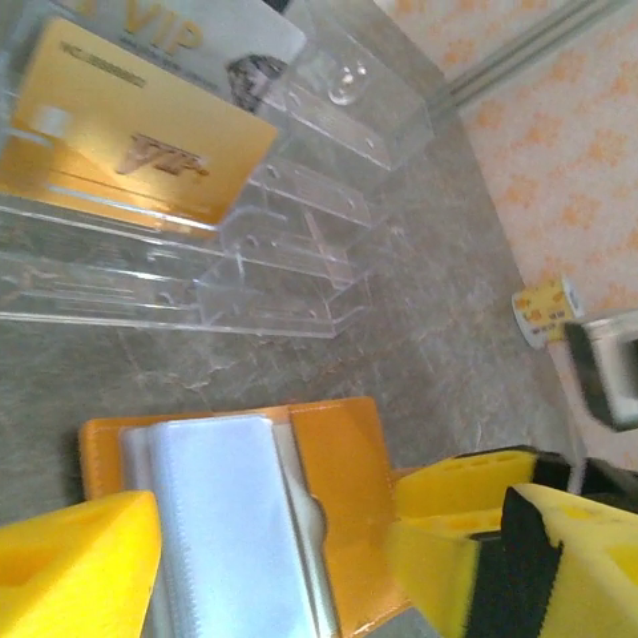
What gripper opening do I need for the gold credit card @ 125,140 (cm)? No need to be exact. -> Looks like 5 cm.
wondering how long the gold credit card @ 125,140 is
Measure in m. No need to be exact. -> About 0.08 m, I think.
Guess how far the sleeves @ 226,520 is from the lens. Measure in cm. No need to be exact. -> I'd say 19 cm.
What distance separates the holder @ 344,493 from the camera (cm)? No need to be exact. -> 25 cm or so.
